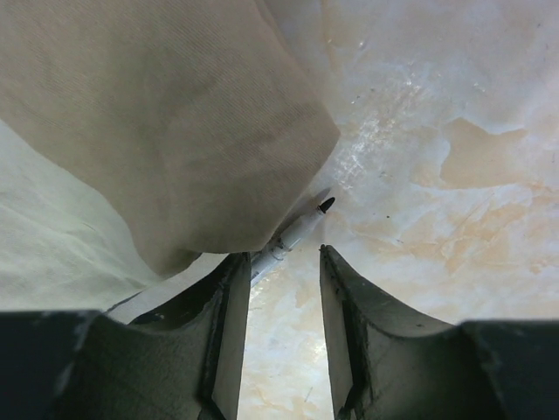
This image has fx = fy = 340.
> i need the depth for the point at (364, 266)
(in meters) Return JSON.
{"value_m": 0.17}
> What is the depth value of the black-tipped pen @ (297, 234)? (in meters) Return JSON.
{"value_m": 0.14}
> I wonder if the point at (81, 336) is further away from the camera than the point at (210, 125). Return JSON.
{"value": false}
